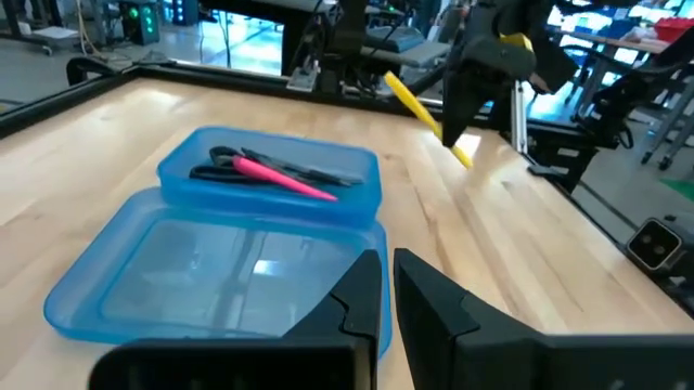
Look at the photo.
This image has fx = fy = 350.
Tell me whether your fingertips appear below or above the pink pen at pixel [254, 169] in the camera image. Below
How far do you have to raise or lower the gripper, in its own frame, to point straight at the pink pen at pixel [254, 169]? Down by 0.048 metres
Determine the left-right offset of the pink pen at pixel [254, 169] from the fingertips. Left by 0.118 metres
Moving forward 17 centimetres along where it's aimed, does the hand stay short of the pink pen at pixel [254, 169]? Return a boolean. True
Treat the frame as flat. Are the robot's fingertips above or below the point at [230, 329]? Above
